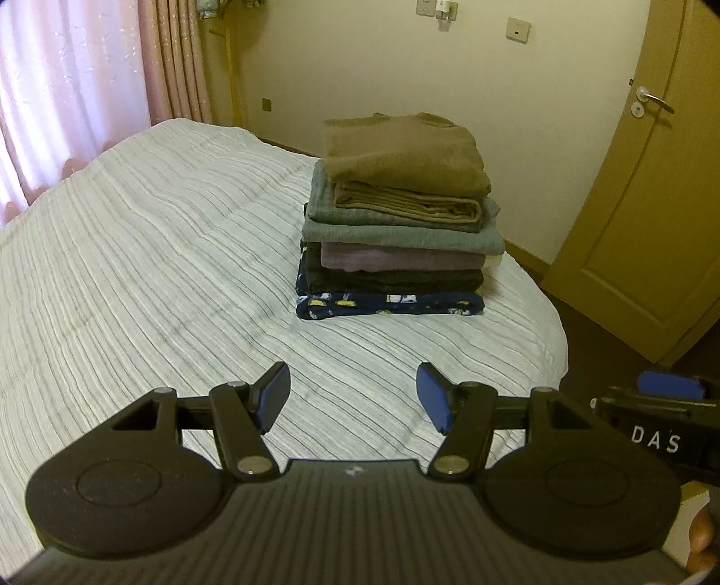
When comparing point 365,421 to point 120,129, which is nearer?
point 365,421

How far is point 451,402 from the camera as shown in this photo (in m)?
0.100

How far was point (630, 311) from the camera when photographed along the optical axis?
107.4 centimetres

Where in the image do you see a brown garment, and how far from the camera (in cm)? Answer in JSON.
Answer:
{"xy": [404, 152], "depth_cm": 42.5}

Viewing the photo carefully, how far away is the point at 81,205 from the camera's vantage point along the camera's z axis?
76.3 cm

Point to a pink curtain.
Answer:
[67, 90]

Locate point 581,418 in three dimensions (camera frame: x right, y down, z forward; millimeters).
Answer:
(63, 34, 73)

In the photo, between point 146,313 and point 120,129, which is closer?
point 146,313

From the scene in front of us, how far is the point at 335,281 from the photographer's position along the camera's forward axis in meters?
0.513

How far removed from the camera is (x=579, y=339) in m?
1.189

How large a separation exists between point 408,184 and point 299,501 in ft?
1.419

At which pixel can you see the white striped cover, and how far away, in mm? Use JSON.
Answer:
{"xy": [157, 252], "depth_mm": 629}

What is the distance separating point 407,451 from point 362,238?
0.285 m

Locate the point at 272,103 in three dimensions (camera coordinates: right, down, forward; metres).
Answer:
(-0.509, -1.240, 1.890)

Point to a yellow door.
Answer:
[652, 202]

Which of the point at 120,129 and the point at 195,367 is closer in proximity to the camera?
the point at 195,367

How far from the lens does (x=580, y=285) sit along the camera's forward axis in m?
1.234

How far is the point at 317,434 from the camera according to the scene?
408mm

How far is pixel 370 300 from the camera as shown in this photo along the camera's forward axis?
524mm

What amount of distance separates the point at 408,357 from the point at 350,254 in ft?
0.552

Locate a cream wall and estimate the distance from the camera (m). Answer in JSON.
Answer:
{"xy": [404, 58], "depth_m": 1.232}

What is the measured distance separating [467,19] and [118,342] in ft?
5.011
